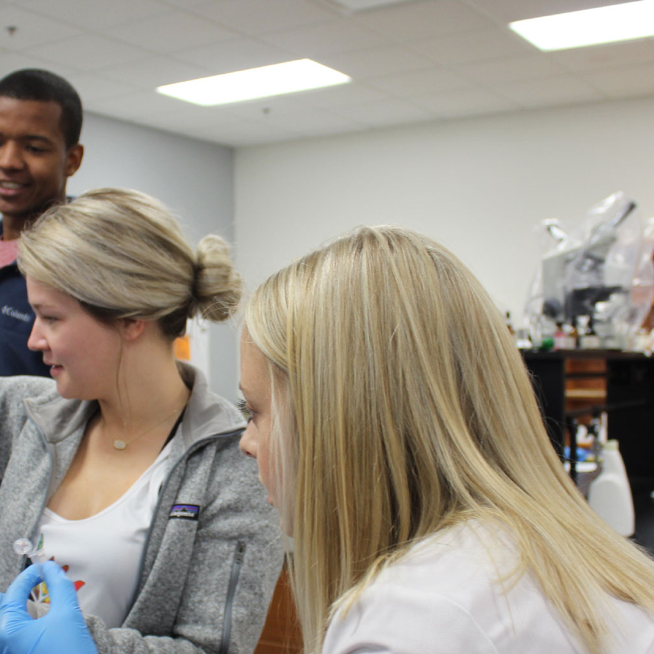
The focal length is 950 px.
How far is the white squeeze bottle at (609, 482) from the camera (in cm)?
244.1
